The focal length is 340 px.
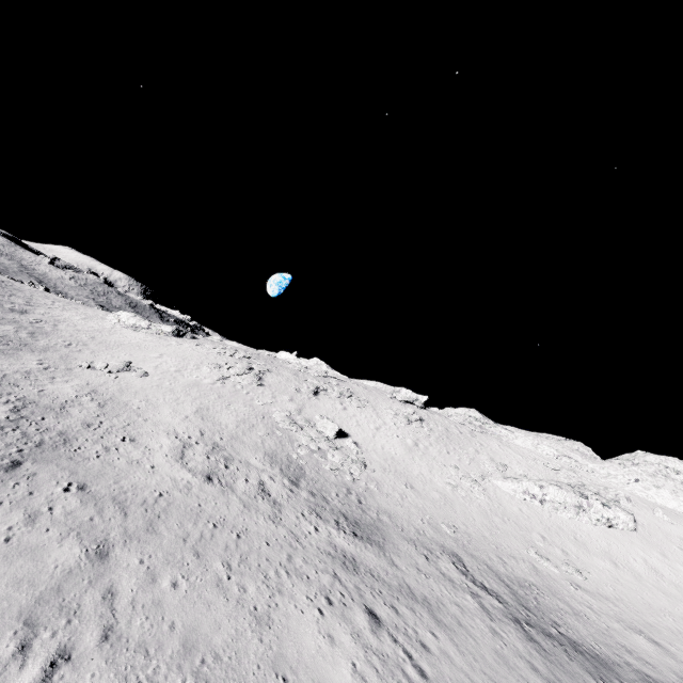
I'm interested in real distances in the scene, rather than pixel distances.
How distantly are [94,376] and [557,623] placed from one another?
123 feet

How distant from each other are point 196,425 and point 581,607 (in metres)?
28.5

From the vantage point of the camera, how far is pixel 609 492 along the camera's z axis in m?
37.2

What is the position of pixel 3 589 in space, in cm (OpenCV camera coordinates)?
(-925, 679, 935)

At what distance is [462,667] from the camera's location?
12367mm

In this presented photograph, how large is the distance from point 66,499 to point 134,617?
20.9ft

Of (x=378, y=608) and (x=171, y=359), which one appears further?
(x=171, y=359)

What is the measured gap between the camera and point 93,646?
880 centimetres

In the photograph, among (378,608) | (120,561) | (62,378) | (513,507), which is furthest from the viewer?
(513,507)

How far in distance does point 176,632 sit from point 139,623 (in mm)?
1078

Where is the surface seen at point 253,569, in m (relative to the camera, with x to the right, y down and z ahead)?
(-3.50, 9.05, 13.56)

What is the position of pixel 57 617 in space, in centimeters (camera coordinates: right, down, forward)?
(-763, 740, 916)

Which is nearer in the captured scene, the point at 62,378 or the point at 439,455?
the point at 62,378

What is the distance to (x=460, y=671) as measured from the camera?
12125mm

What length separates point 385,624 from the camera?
13.1 metres

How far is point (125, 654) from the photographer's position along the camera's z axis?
8883mm

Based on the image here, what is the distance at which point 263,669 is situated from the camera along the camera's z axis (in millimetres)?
9727

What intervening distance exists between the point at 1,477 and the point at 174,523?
6.82 m

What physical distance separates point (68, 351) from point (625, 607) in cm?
4976

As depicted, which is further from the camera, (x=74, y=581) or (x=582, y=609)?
(x=582, y=609)

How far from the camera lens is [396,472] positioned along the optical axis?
103 feet

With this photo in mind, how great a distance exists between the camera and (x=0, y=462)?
46.9 feet

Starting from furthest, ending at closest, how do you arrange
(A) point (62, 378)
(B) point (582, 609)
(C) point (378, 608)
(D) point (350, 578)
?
(A) point (62, 378) > (B) point (582, 609) > (D) point (350, 578) > (C) point (378, 608)
